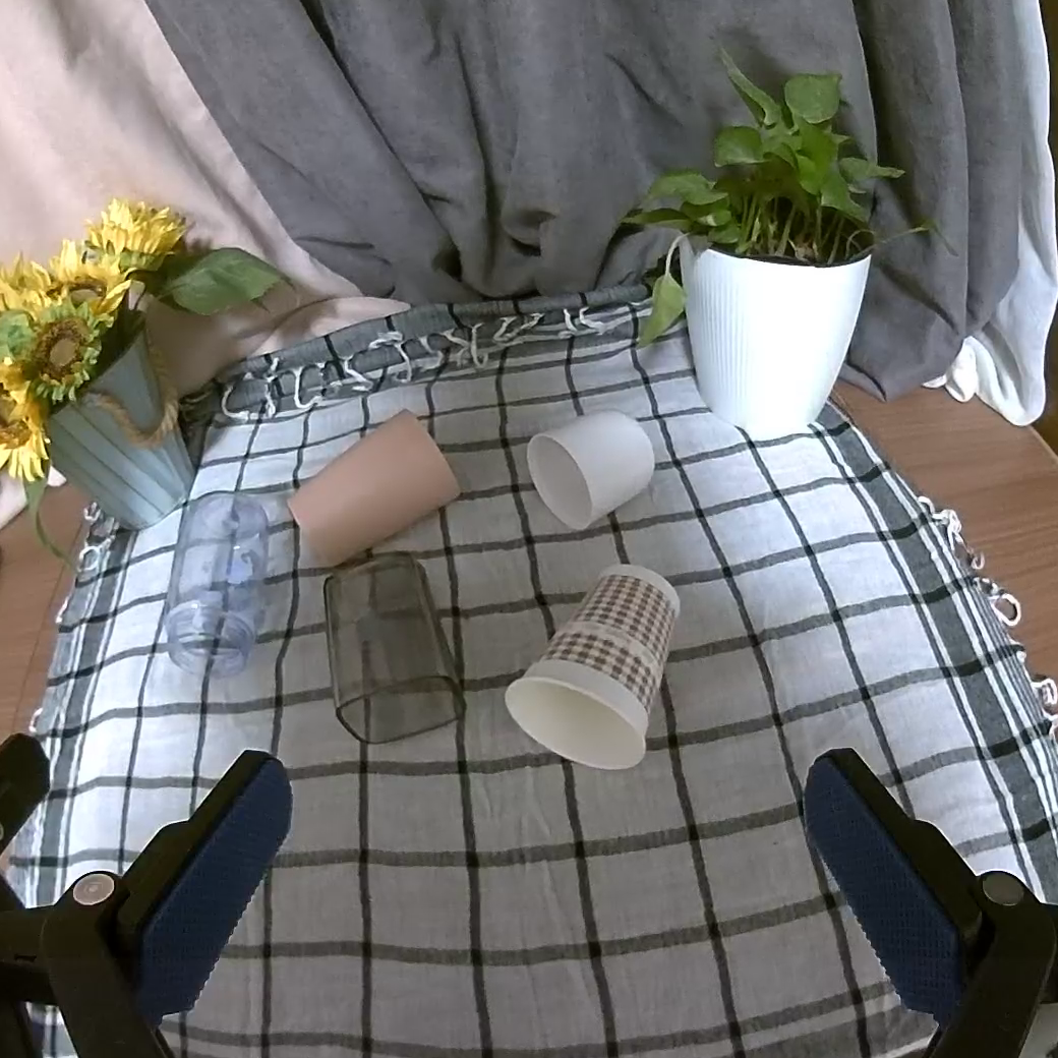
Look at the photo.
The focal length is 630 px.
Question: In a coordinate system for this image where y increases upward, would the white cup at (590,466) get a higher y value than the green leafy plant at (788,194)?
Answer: no

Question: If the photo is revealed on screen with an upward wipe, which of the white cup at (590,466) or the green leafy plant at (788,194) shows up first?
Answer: the white cup

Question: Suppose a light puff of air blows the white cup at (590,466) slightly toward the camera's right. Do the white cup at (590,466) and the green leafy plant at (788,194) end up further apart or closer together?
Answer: closer together

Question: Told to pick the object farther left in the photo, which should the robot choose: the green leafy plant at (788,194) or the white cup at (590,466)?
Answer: the white cup

